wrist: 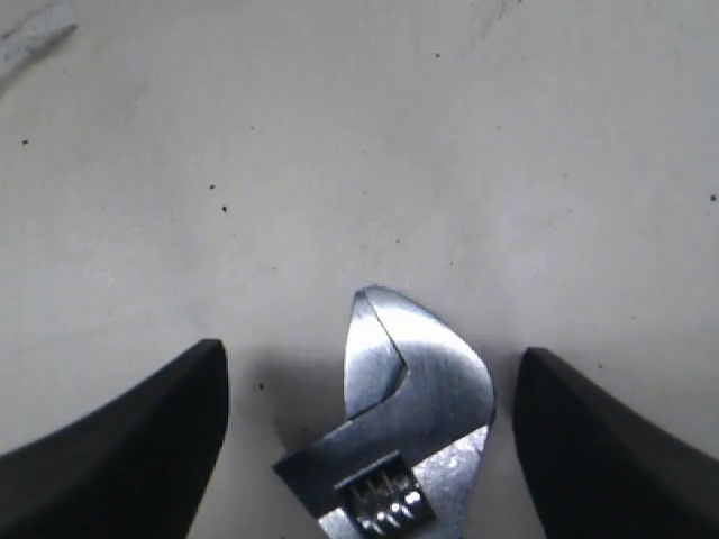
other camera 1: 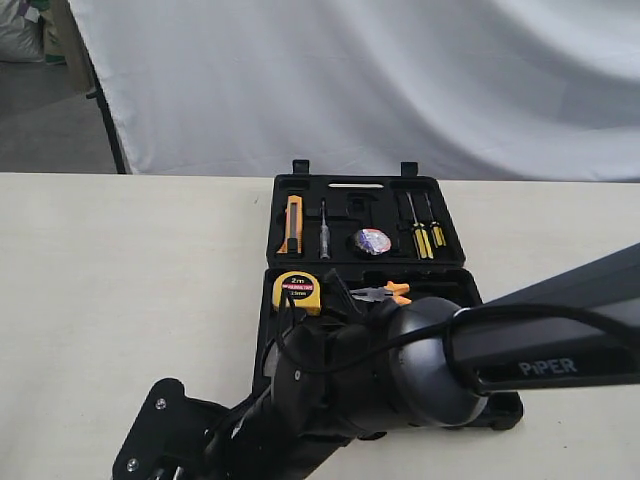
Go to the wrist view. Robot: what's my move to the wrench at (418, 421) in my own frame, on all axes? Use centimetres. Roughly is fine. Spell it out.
right by one centimetre / down by zero centimetres / back by zero centimetres
